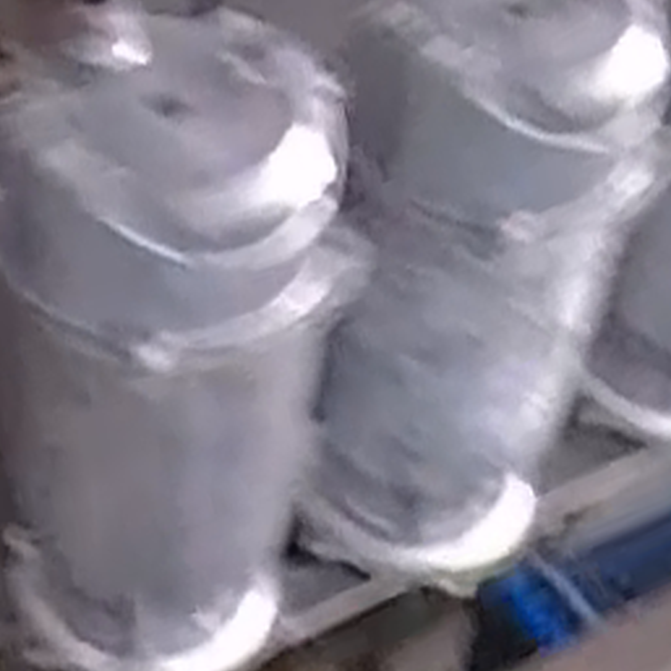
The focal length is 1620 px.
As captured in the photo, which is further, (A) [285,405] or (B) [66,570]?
(B) [66,570]

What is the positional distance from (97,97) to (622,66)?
0.206m

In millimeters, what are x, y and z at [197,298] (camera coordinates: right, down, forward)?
(-50, -13, 586)

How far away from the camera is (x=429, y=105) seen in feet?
2.034

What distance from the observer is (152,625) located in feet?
2.400

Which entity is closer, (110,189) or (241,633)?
(110,189)

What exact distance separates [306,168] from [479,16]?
0.120m

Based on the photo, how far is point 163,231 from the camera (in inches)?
22.17

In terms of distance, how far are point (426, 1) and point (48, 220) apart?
182 mm

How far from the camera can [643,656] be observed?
78.4cm

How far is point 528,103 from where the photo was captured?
0.629 meters

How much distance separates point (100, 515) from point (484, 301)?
0.604 feet

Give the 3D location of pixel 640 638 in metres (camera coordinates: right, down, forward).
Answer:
(0.148, 0.147, 0.783)

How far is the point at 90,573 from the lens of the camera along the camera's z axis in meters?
0.706

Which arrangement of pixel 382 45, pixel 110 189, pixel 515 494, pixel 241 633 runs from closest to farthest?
pixel 110 189
pixel 382 45
pixel 241 633
pixel 515 494

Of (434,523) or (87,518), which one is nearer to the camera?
(87,518)

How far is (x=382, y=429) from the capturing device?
75.2cm

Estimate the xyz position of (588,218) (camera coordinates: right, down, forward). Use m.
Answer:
(0.103, -0.048, 0.672)

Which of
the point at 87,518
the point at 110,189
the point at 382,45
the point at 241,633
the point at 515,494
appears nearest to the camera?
the point at 110,189

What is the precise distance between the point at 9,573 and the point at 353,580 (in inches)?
6.78

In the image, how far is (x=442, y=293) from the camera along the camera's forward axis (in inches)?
26.92

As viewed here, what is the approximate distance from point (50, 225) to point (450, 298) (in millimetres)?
188

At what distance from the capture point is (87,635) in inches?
28.87
